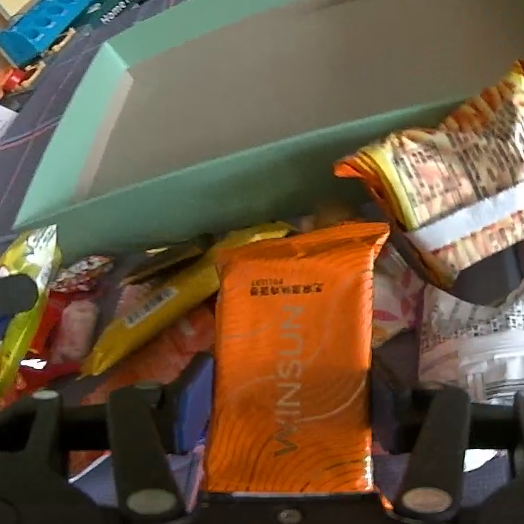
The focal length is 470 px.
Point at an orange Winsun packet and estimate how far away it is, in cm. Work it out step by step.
Position in the image: (293, 342)
Opposite edges: (215, 352), (369, 362)
Apparent size = √((369 - 215)² + (362 - 352)²) = 154 px
Physical size ≈ 4.4 cm
Distance = focal length · physical size / apparent size = 470 · 4.4 / 154 = 13.4 cm
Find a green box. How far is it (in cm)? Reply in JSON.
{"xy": [215, 118], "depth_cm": 35.1}
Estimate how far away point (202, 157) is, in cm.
33.1
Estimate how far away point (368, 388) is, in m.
0.12
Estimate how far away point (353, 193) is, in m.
0.25
